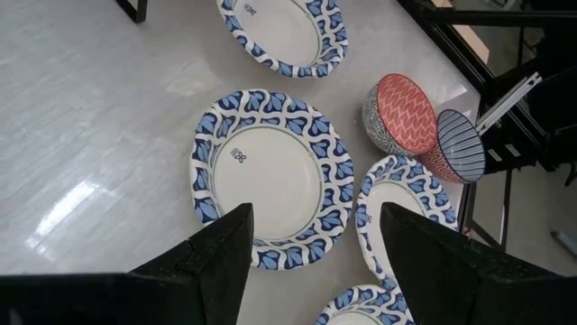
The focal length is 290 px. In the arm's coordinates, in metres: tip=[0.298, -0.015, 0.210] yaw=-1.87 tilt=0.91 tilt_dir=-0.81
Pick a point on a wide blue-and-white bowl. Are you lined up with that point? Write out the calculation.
Wide blue-and-white bowl: pixel (325, 66)
Spot straight below the gripper: (184, 262)
Error right in the image ≈ 0.126 m
Error up in the image ≈ 0.239 m
Image right, in the arm's axes = (cos(yaw), sin(yaw)) = (cos(-1.87), sin(-1.87)) = (-0.295, -0.956)
Image up, in the arm's axes = (-sin(yaw), cos(yaw)) = (0.956, -0.295)
Move = error right × image right + error up × image up = 0.126 × (-0.295, -0.956) + 0.239 × (0.956, -0.295) = (0.191, -0.191) m
Target = tip + move = (0.298, -0.015) + (0.191, -0.191) = (0.489, -0.206) m
Length of the move = √(0.191² + (-0.191)²) = 0.270 m
Lined up (within 0.02 m)? 0.270 ≥ 0.02, so no
